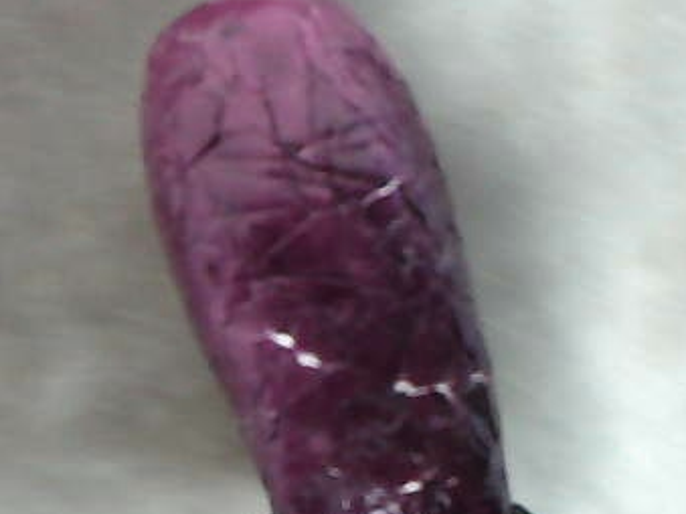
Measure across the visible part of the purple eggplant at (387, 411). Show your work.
True size ≈ 2.9 cm
Endpoints: (254, 453), (489, 379)
Apparent size = sqrt((489 - 254)^2 + (453 - 379)^2) = 246 px
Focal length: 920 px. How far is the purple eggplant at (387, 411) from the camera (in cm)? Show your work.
Depth = focal length * true size / apparent size = 920 * 2.9 / 246 = 10.8 cm
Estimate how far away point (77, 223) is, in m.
0.14
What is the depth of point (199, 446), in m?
0.15
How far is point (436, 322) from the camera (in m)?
0.10
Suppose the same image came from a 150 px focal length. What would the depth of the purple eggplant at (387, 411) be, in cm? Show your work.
Depth = focal length * true size / apparent size = 150 * 2.9 / 246 = 1.8 cm
